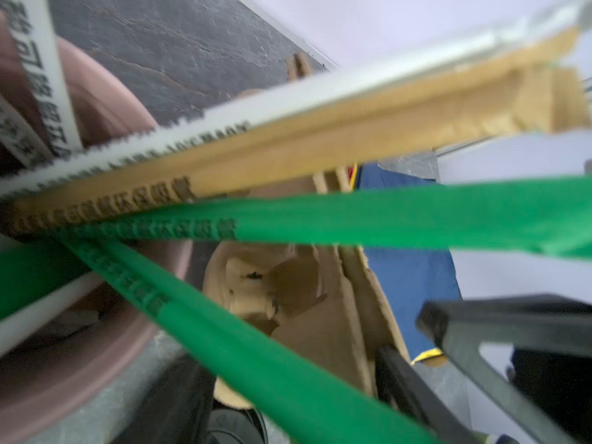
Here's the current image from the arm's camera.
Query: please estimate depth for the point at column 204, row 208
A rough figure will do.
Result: ~7 cm
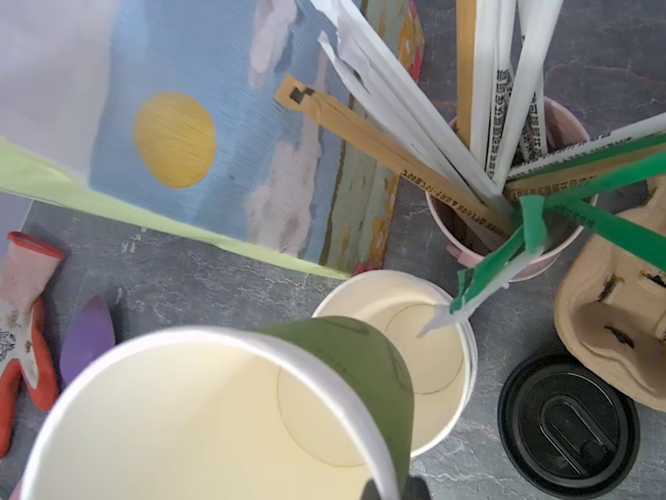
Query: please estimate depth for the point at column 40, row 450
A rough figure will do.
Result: ~10 cm
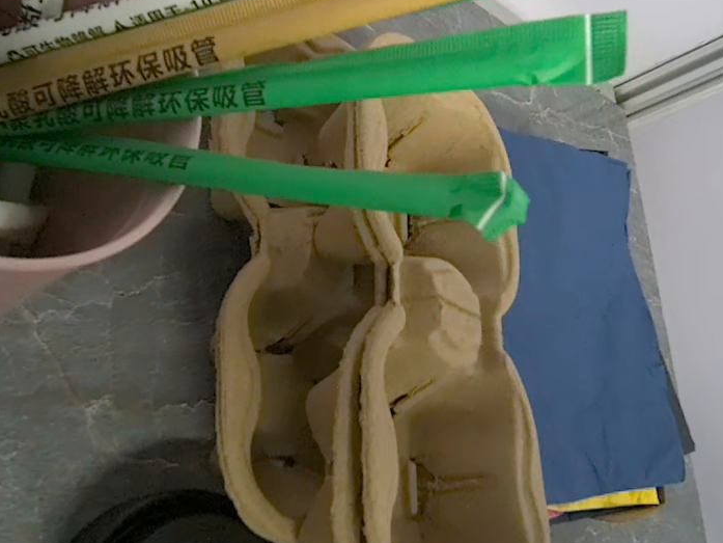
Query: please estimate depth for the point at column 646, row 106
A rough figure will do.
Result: ~73 cm
